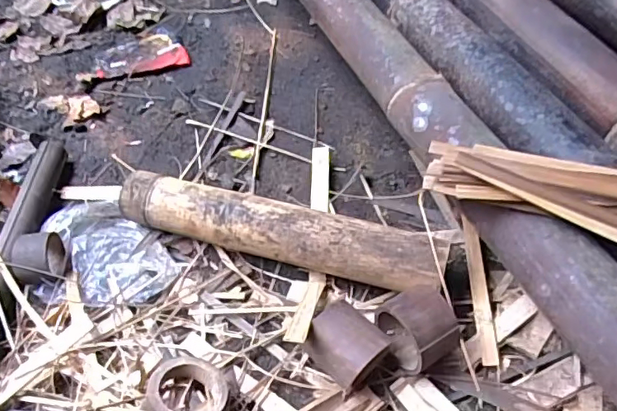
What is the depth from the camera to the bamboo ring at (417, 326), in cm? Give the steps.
Edges: (400, 292), (438, 362)
True span across the line of sight ≈ 9.0 cm
Span in pixels = √((438 - 400)² + (362 - 292)²) = 80 px
Focal length ≈ 530 px
Depth = focal length × true span / span in pixels = 530 × 9.0 / 80 = 59.6 cm
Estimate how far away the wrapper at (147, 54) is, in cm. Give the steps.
Edges: (93, 68), (185, 48)
True span across the line of sight ≈ 18.8 cm
Span in pixels = √((185 - 93)² + (68 - 48)²) = 94 px
Depth = focal length × true span / span in pixels = 530 × 18.8 / 94 = 106.0 cm
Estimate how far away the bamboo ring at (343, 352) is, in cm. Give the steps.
Edges: (314, 316), (373, 371)
True span across the line of sight ≈ 9.1 cm
Span in pixels = √((373 - 314)² + (371 - 316)²) = 81 px
Depth = focal length × true span / span in pixels = 530 × 9.1 / 81 = 59.5 cm
